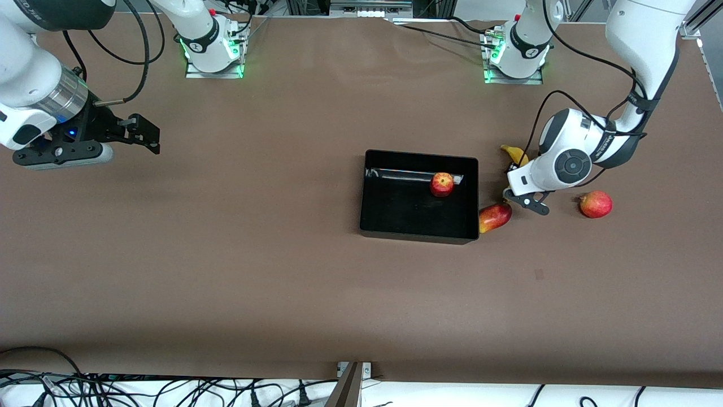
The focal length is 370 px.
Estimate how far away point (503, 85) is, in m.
1.245
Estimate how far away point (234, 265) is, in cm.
105.2
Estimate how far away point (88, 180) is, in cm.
113.5
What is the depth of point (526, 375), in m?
0.960
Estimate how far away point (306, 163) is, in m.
1.157
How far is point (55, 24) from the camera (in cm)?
46.3
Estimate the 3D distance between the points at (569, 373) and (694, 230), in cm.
58.4
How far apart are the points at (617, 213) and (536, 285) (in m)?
0.346
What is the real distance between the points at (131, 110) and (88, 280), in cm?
55.0
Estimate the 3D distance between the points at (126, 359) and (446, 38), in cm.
139.8
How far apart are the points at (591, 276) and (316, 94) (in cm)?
100.4
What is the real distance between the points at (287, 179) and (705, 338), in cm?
124.5
